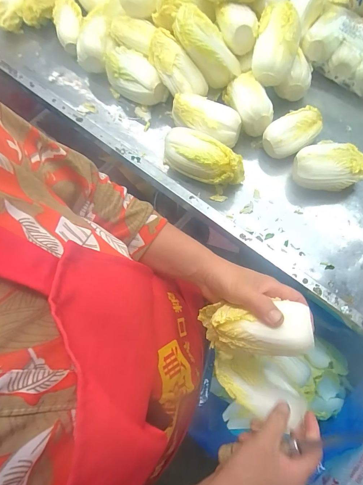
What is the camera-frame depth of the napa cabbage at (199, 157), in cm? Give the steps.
Edge pixels: (164, 142), (244, 176)
True span across the line of sight ≈ 15.6 cm
Apparent span = √((244 − 164)² + (176 − 142)²) = 87 px
Focal length ≈ 280 px
Distance = focal length × true span ÷ apparent span = 280 × 15.6 ÷ 87 = 50.2 cm
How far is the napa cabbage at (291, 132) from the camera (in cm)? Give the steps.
Edge pixels: (263, 149), (322, 117)
True span across the line of sight ≈ 12.6 cm
Apparent span = √((322 − 263)² + (149 − 117)²) = 67 px
Distance = focal length × true span ÷ apparent span = 280 × 12.6 ÷ 67 = 52.7 cm
